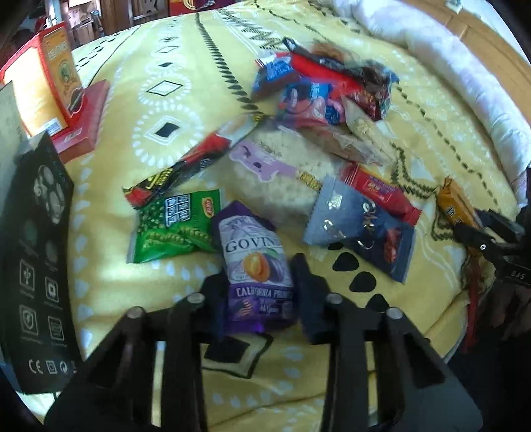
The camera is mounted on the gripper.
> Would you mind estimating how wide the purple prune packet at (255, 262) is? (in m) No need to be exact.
0.03 metres.
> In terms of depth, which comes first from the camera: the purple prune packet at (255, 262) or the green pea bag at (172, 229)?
The purple prune packet.
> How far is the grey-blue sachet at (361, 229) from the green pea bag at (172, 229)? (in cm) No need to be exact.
12 centimetres.
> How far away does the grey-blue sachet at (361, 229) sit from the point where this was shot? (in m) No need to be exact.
0.12 metres.
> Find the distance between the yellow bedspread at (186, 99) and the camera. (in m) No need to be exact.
0.20 metres.
